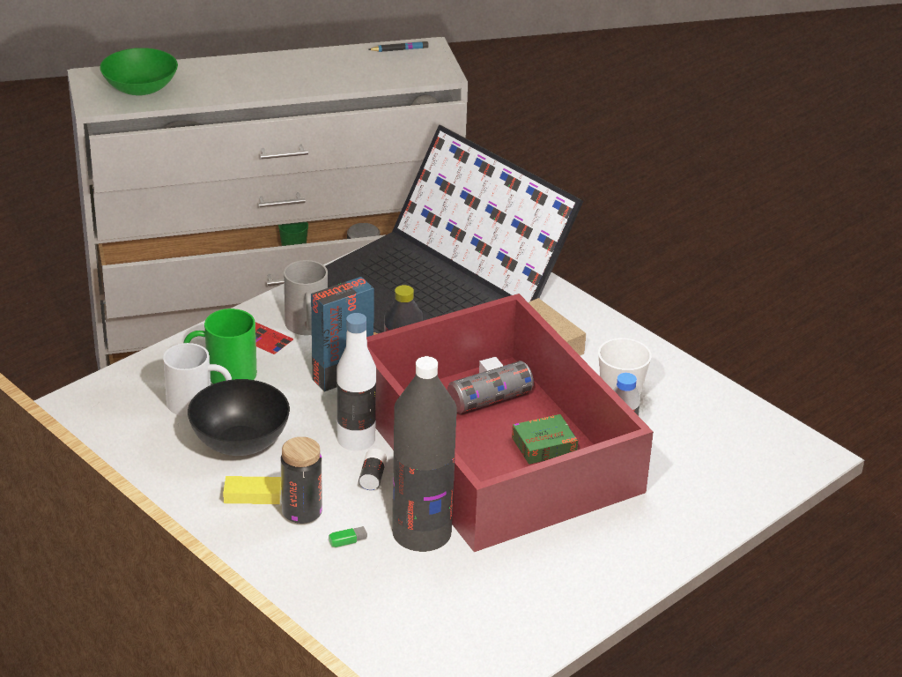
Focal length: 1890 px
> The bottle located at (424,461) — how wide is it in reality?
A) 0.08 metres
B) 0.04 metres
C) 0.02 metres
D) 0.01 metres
A) 0.08 metres
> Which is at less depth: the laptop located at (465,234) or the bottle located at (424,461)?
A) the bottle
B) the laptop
A) the bottle
